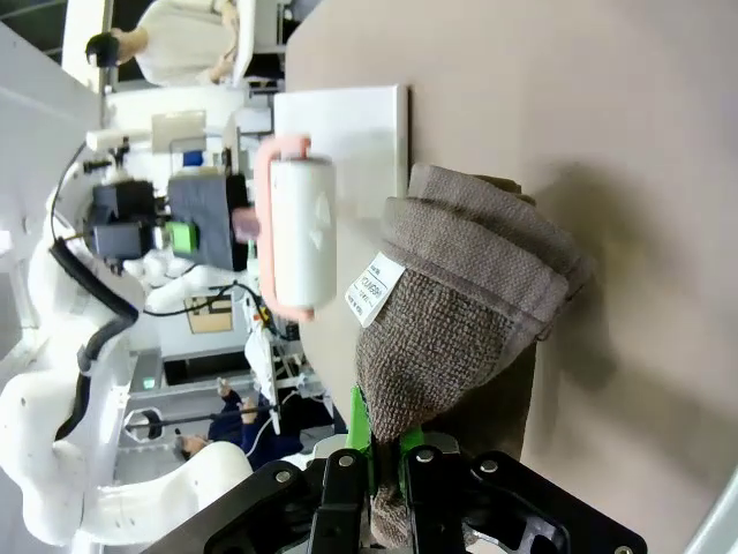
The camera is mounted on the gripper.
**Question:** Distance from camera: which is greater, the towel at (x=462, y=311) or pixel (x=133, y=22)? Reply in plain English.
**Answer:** Probably pixel (x=133, y=22).

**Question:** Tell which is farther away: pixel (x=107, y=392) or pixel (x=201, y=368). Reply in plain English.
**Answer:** It's pixel (x=201, y=368).

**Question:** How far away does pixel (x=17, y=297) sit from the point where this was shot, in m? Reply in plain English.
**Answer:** Around 2.26 m.

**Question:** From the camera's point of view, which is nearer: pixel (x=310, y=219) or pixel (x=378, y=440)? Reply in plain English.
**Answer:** Should be pixel (x=378, y=440).

